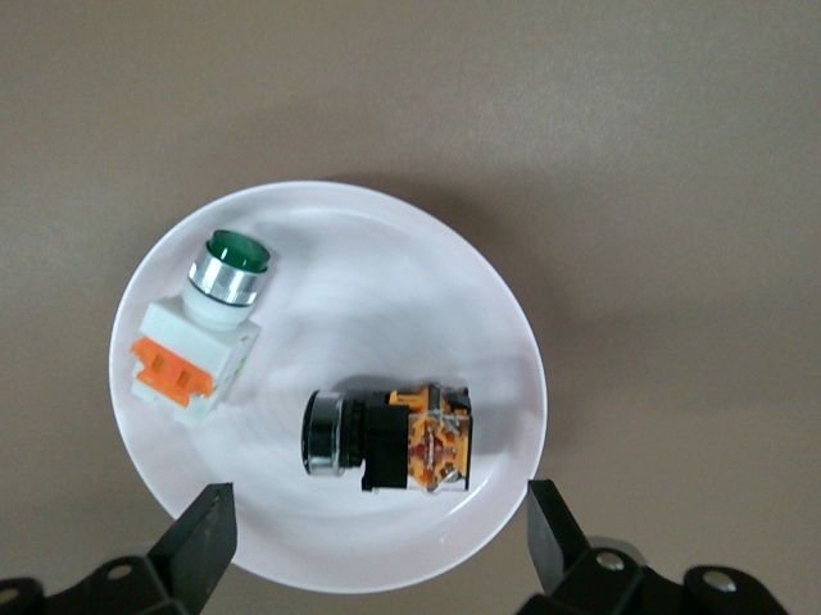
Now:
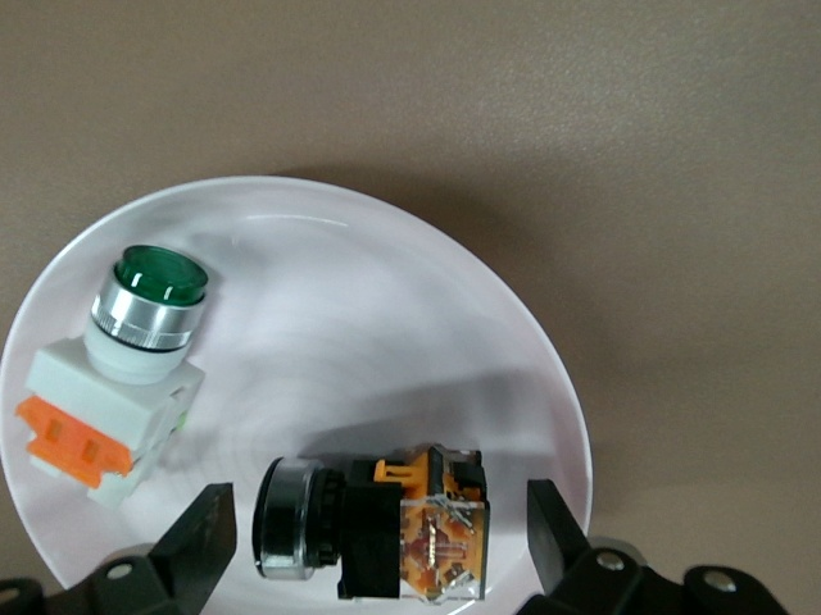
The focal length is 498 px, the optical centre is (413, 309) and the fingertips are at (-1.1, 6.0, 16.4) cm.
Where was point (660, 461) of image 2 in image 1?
[599, 398]
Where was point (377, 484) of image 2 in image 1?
[391, 406]
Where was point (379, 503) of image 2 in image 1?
[393, 417]
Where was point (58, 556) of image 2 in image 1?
[149, 466]
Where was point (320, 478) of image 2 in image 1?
[348, 405]
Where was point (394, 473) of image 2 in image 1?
[403, 399]
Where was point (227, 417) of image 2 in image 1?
[277, 361]
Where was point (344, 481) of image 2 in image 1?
[366, 407]
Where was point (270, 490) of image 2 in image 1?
[313, 410]
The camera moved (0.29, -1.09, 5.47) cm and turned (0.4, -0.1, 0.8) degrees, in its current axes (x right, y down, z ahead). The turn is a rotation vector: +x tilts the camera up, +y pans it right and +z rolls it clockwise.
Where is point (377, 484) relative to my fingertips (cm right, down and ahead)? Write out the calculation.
Match in image 1: (391, 406)
Lens distortion: small
Without the rotation = (391, 406) rotated by (-0.4, 0.1, -0.8) degrees = (393, 410)
Disparity in y = 410 - 484 = -74 px
Pixels from centre = 410 - 309 = 101 px
Depth = (focal length * move down - pixels from centre * move ahead) / disparity = (498 * (-1.09) - 101 * 5.47) / (-74) = (-542.82 - 552.47) / (-74) = -1095.29 / (-74) = 14.8 cm
Right of the camera = (x - centre x) * depth / focal length = (377 - 413) * 14.8 / 498 = -1.1 cm
Down from the camera = (y - centre y) * depth / focal length = (484 - 309) * 14.8 / 498 = 5.2 cm
Offset = (right, down, depth) - fingertips = (-1.1, 5.2, 14.8) - (-1.1, 6.0, 16.4) = (0.0, -0.8, -1.6) cm
Is that point where the fingertips would close? yes
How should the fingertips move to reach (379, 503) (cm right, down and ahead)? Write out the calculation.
Match in image 1: (393, 417)
Lens distortion: small
Without the rotation = (393, 417) rotated by (-0.4, 0.1, -0.8) degrees = (395, 421)
Disparity in y = 421 - 503 = -82 px
Pixels from centre = 421 - 309 = 112 px
Depth = (focal length * move down - pixels from centre * move ahead) / disparity = (498 * (-1.09) - 112 * 5.47) / (-82) = (-542.82 - 612.64) / (-82) = -1155.46 / (-82) = 14.1 cm
Right of the camera = (x - centre x) * depth / focal length = (379 - 413) * 14.1 / 498 = -1.0 cm
Down from the camera = (y - centre y) * depth / focal length = (503 - 309) * 14.1 / 498 = 5.5 cm
Offset = (right, down, depth) - fingertips = (-1.0, 5.5, 14.1) - (-1.1, 6.0, 16.4) = (0.1, -0.5, -2.3) cm
Is that point where the fingertips would close? yes
